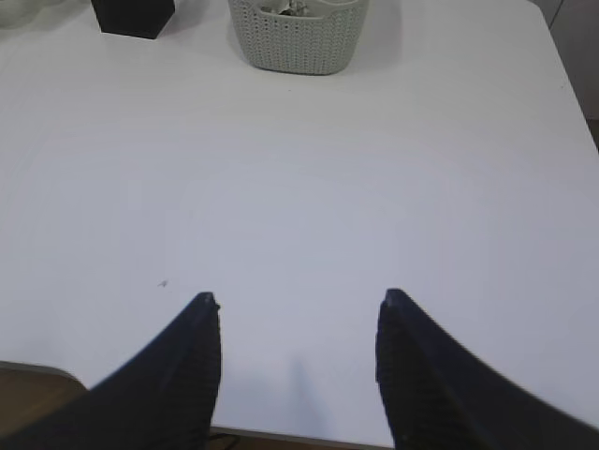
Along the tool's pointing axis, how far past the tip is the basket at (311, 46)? around 420 millimetres
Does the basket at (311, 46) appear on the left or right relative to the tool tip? right
